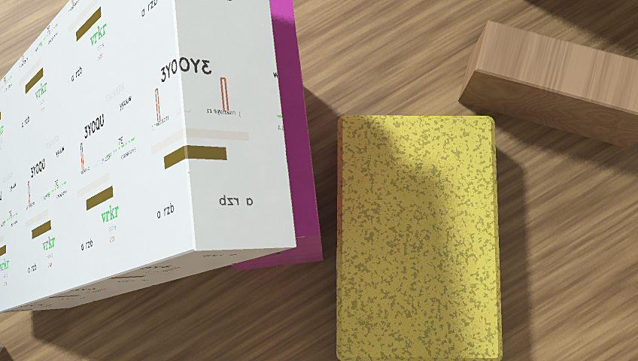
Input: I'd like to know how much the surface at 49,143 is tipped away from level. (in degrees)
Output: 52°
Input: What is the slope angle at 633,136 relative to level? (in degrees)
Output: 90°
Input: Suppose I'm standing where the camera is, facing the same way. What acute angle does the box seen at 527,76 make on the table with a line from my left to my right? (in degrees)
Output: 16°
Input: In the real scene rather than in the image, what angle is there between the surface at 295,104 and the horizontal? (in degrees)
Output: 0°
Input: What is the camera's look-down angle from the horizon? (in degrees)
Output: 79°
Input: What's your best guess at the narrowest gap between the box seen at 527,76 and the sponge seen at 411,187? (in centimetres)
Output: 1.1 cm
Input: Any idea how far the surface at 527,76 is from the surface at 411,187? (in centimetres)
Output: 6.1 cm
